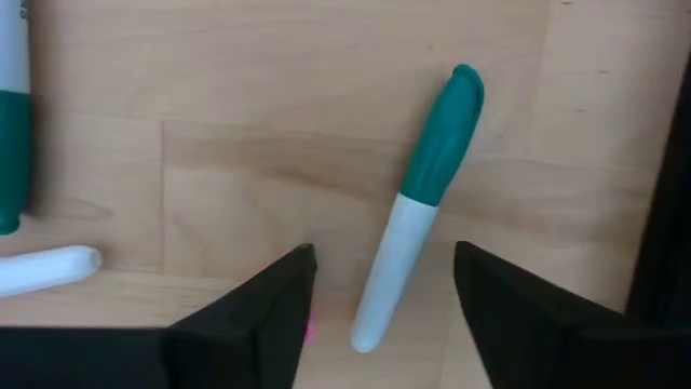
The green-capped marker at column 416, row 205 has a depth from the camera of 10.5 cm.
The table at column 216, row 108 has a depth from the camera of 10.2 cm.
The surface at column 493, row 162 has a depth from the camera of 10.8 cm.
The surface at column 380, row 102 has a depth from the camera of 10.4 cm.
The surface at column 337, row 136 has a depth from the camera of 10.5 cm.
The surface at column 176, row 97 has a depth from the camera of 10.1 cm.
